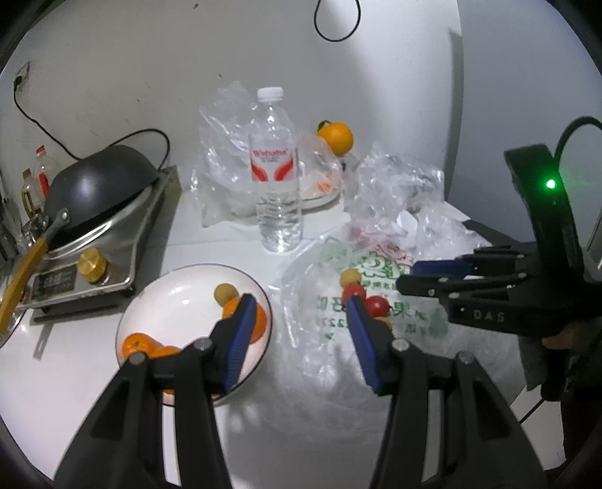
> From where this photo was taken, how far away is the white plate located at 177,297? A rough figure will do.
25 centimetres
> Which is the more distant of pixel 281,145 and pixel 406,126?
Pixel 406,126
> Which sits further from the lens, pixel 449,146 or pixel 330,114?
Pixel 449,146
